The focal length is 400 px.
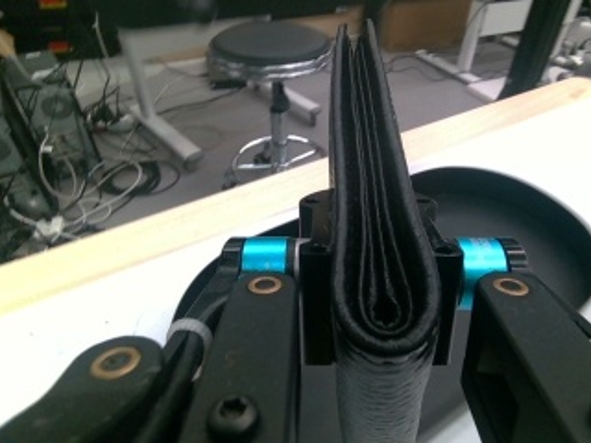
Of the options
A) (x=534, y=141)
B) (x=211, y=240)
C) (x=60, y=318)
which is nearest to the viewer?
(x=60, y=318)

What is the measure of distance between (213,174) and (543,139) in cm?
119.2

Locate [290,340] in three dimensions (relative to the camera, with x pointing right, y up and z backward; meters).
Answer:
(-0.001, -0.019, -0.063)

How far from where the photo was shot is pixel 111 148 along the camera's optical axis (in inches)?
63.51

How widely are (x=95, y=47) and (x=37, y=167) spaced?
1.230m

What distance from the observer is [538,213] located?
0.305 m

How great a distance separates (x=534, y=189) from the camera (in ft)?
1.000

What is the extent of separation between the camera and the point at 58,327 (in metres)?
0.261

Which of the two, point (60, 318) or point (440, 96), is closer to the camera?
point (60, 318)

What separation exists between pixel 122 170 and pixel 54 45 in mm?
1177

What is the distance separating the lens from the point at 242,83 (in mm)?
2030

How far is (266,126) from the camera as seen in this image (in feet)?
5.652

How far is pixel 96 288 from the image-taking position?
0.283m

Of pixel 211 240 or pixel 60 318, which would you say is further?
pixel 211 240

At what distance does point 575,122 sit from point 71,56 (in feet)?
8.049

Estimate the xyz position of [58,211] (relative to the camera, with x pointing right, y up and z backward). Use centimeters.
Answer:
(-75.0, 3.2, -133.5)

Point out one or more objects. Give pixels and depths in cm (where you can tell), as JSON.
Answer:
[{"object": "black folded wallet", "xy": [379, 222]}, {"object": "tray", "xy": [529, 229], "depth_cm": 30.8}]

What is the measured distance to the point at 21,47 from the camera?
216.6cm
